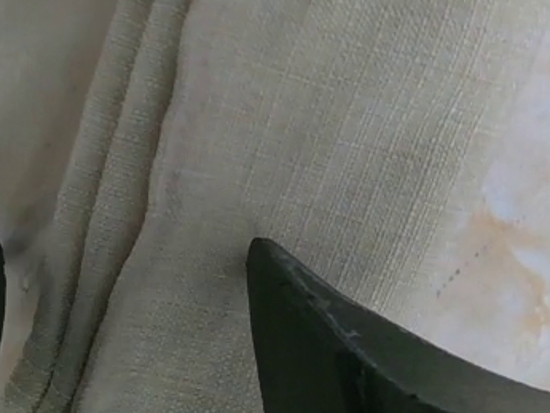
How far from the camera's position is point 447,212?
15.5 cm

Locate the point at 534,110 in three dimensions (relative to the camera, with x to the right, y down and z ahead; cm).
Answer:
(6.2, -2.4, 18.1)

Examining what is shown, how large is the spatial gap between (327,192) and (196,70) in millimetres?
36

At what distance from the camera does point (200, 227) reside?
0.14 metres

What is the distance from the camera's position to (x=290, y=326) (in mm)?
111

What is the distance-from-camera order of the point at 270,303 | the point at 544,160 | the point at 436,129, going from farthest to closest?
the point at 544,160 → the point at 436,129 → the point at 270,303

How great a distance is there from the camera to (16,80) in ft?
0.45

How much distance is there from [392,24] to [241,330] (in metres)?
0.07

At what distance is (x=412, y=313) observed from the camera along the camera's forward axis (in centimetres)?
16.6

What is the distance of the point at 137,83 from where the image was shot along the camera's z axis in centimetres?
14.1

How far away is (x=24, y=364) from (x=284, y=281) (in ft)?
0.22

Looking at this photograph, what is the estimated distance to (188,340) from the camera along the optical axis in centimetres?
14.5

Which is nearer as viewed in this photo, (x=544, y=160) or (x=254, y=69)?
(x=254, y=69)

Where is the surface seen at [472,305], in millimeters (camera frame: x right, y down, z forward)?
(49, 25, 189)

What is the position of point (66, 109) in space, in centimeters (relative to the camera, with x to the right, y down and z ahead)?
(-4.5, -2.1, 14.3)

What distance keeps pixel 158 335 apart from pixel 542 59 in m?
0.11

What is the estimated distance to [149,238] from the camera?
5.67 inches

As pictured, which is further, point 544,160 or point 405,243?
point 544,160

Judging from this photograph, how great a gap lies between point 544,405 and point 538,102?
0.401ft

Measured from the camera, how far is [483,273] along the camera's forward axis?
0.19m

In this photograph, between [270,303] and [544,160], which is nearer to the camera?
[270,303]

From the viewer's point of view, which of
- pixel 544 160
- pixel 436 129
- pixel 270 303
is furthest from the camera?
pixel 544 160

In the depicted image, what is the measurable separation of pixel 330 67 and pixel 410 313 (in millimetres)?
60
